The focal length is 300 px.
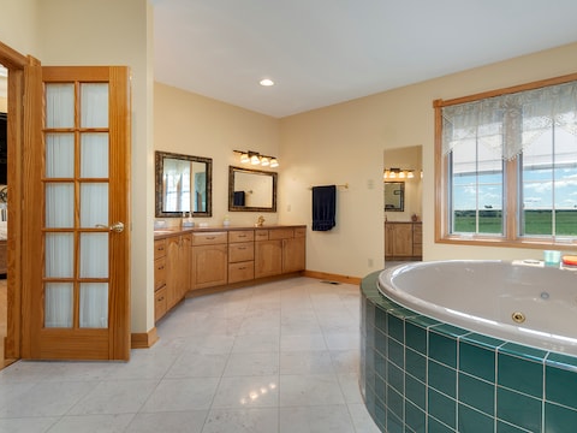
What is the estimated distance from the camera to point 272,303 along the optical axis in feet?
10.9

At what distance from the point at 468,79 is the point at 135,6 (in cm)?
319

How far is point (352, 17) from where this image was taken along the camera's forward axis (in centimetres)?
239

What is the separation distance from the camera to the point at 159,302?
2649 millimetres

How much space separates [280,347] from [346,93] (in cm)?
321

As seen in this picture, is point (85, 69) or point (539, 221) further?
point (539, 221)

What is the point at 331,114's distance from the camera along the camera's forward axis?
441 cm

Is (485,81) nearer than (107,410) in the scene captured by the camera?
No

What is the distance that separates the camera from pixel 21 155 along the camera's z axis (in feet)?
6.90

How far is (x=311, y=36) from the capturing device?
2.67 metres

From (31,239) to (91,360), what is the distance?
874 millimetres

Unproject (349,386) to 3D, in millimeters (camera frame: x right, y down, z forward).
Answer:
(347, 952, 1668)

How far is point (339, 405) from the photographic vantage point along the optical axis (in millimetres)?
1504

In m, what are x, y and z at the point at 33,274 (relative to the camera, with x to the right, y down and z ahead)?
(-1.64, 0.38, 2.09)

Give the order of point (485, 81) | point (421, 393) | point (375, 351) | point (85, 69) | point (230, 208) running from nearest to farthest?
point (421, 393)
point (375, 351)
point (85, 69)
point (485, 81)
point (230, 208)

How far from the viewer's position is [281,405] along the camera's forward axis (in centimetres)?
152

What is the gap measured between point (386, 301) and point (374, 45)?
97.2 inches

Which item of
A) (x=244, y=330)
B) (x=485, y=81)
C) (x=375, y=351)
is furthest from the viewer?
(x=485, y=81)

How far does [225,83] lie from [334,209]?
7.13 feet

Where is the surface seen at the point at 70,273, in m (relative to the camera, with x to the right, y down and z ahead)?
(-1.44, 0.38, 2.13)

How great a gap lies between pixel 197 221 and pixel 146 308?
6.27 feet

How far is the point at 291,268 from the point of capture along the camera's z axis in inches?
178

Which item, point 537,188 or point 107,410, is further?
point 537,188
